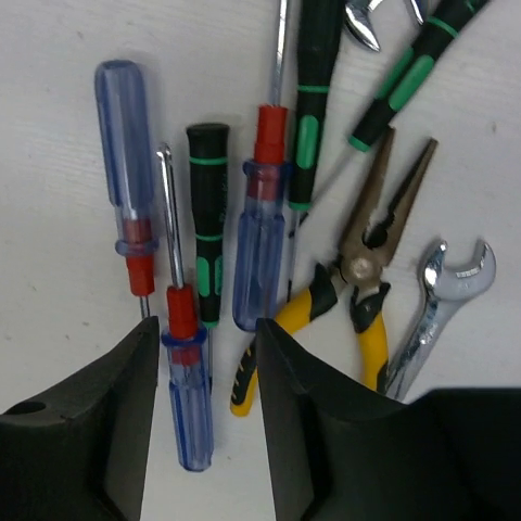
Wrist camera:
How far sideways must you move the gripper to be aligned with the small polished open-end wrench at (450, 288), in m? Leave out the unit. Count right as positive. +0.115
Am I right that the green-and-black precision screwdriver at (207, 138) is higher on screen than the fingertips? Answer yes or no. Yes.
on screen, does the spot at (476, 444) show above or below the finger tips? Below.
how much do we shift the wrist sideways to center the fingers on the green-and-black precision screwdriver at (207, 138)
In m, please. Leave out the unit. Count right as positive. +0.001
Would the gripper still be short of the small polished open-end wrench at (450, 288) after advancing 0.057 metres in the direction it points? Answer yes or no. No.
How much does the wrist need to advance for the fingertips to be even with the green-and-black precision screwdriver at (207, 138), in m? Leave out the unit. 0.070
